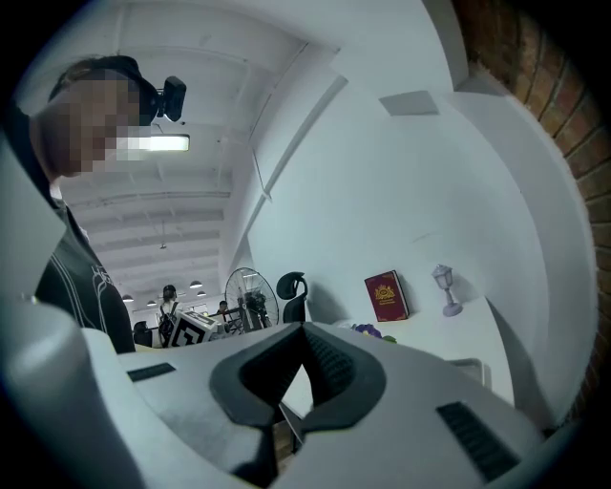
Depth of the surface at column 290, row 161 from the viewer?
1.147 meters
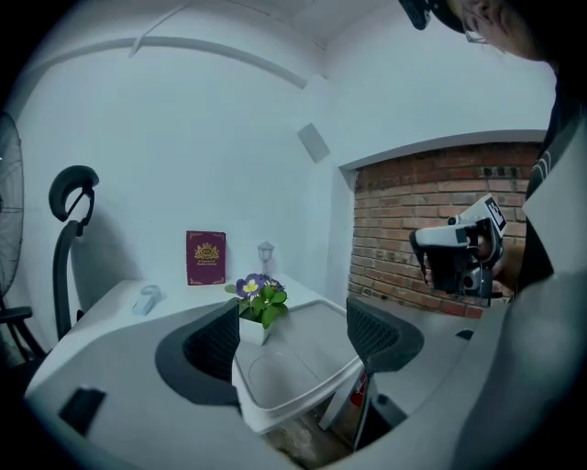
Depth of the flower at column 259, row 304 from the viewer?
0.217 meters
